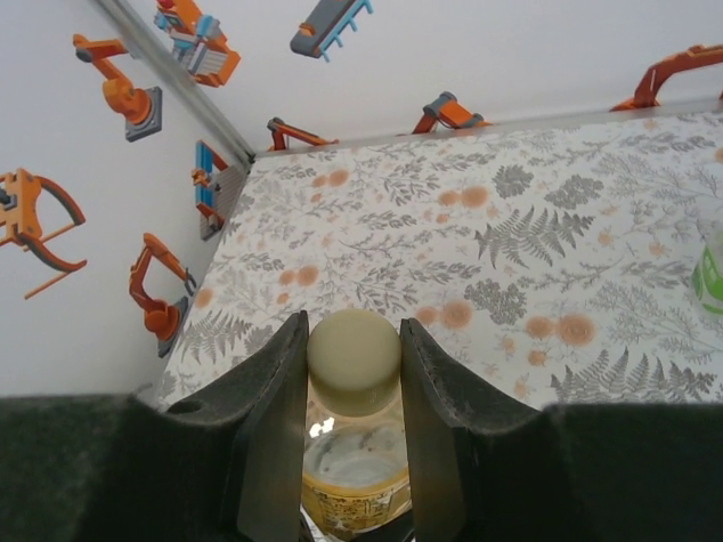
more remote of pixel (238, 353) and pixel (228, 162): Pixel (228, 162)
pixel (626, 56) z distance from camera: 23.8 inches
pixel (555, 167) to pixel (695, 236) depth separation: 4.9 inches
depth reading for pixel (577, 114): 27.3 inches
